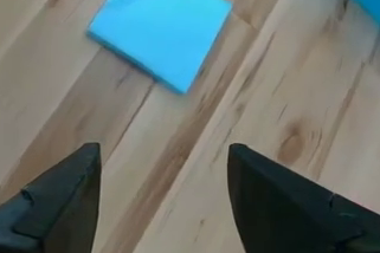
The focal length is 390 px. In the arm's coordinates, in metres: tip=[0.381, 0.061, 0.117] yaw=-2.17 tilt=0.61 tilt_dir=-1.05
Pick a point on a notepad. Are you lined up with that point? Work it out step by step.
Notepad: at (160, 17)
Going straight down, the gripper lands at: (90, 168)
Gap right in the image ≈ 0.043 m
Gap up in the image ≈ 0.100 m
Image right, in the arm's axes = (cos(yaw), sin(yaw)) = (cos(-2.17), sin(-2.17)) = (-0.564, -0.826)
Image up, in the arm's axes = (-sin(yaw), cos(yaw)) = (0.826, -0.564)
Move = gap right × image right + gap up × image up = 0.043 × (-0.564, -0.826) + 0.100 × (0.826, -0.564) = (0.058, -0.092) m
New position = tip + move = (0.381, 0.061) + (0.058, -0.092) = (0.439, -0.031) m
Distance to move = √(0.058² + (-0.092)²) = 0.109 m
Lined up (within 0.02 m)? 0.109 ≥ 0.02, so no
